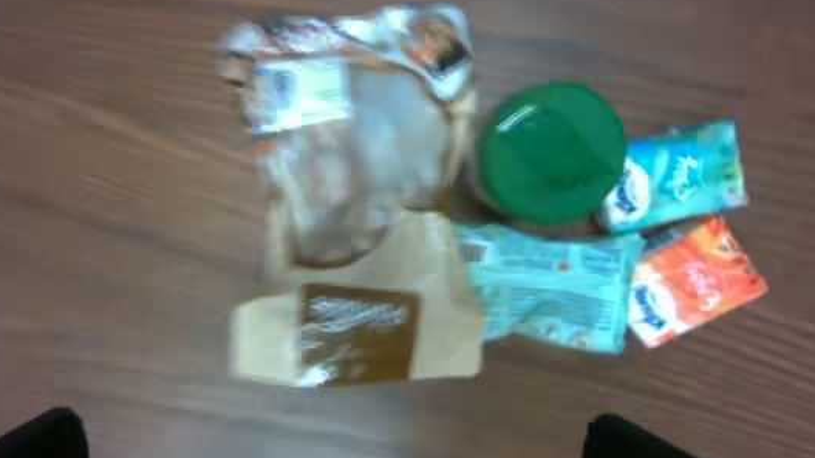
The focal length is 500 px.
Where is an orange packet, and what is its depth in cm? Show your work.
Pixel: (696, 279)
Endpoints: (669, 244), (706, 321)
Size in the image = √((706 − 669)² + (321 − 244)²) = 85 px
Real size ≈ 4.9 cm
Depth = focal length × real size / size in the image = 500 × 4.9 / 85 = 28.8 cm
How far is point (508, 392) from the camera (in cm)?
33.5
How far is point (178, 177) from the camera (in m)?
0.335
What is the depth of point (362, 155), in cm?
28.7
